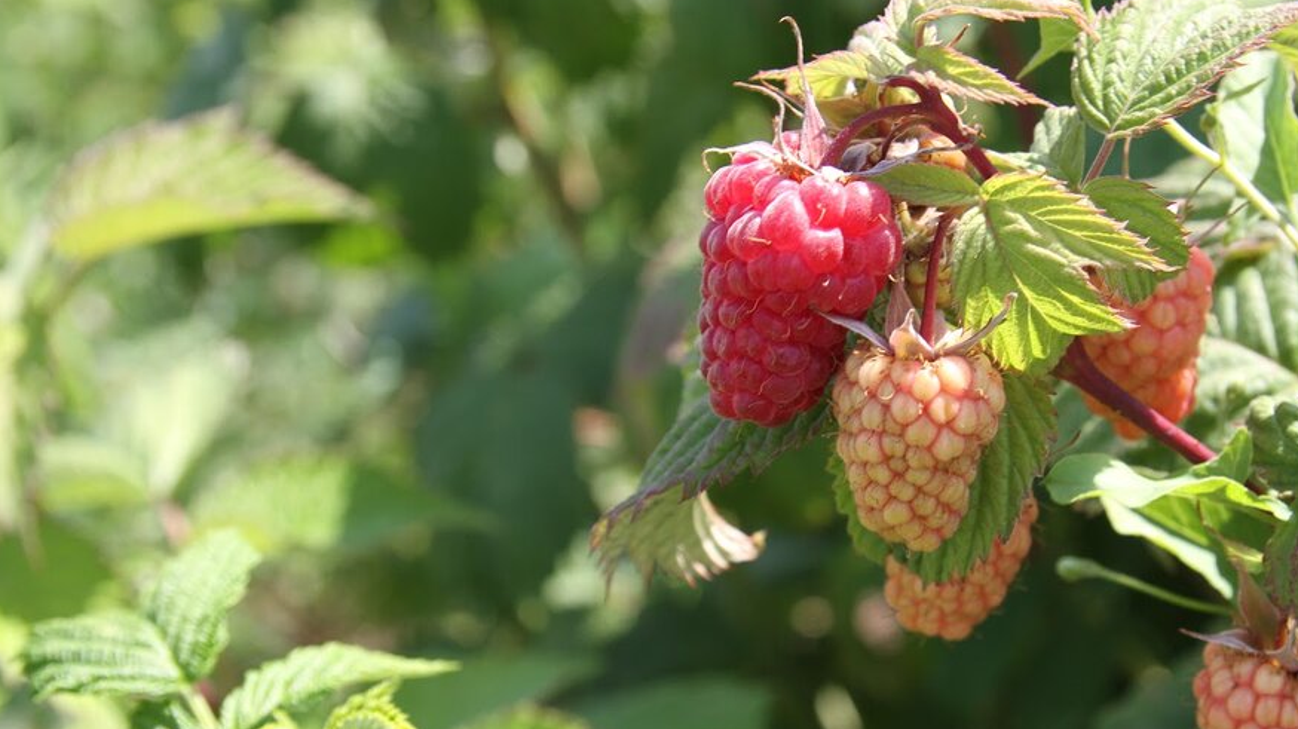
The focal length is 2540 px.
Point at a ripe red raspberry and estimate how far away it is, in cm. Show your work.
Position in the image: (786, 276)
Edge pixels: (750, 419), (796, 138)
Apparent size = sqrt((796 - 750)**2 + (419 - 138)**2) = 285 px
Physical size ~ 2.7 cm
Distance = focal length * physical size / apparent size = 2540 * 2.7 / 285 = 24.1 cm
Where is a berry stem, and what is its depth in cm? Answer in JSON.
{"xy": [1258, 204], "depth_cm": 26.7}
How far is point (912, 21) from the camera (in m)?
0.246
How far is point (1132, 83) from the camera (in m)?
0.251
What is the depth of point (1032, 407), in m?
0.251
